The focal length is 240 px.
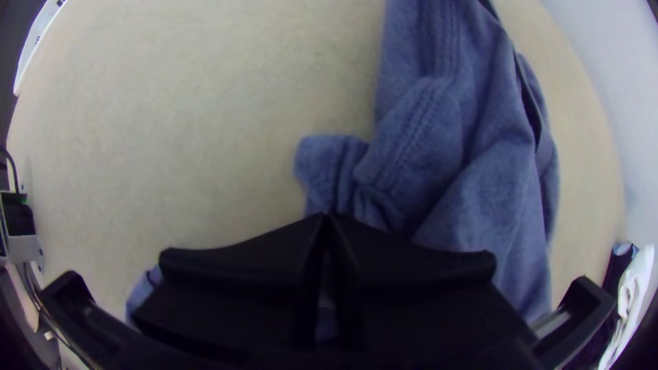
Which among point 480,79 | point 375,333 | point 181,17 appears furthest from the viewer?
point 181,17

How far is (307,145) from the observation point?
11.0 centimetres

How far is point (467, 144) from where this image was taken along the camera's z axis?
3.82 inches

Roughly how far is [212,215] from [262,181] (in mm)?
34

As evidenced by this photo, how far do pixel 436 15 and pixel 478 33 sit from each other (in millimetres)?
25

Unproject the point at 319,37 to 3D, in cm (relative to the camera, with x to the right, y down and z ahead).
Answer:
(-0.6, -7.1, 12.7)

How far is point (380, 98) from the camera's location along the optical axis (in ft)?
0.37

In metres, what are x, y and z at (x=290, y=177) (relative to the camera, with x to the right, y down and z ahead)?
(-0.019, 0.010, 0.117)

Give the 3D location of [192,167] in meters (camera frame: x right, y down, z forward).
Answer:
(-0.075, 0.006, 0.113)

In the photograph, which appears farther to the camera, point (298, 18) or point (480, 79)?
point (298, 18)

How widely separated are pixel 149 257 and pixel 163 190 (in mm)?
46

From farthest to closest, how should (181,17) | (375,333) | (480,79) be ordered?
(181,17)
(480,79)
(375,333)

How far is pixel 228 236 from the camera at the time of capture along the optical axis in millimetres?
111

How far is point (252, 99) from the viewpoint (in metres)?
0.12

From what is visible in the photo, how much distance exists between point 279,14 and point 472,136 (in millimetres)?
132

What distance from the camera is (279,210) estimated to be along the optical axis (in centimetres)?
11.5

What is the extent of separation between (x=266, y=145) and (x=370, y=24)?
0.10 metres

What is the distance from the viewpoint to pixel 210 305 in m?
0.03

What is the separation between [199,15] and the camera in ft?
0.41

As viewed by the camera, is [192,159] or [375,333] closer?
[375,333]

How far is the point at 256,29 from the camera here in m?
0.12

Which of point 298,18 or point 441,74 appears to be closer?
point 441,74

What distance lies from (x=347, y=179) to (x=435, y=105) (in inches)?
2.01
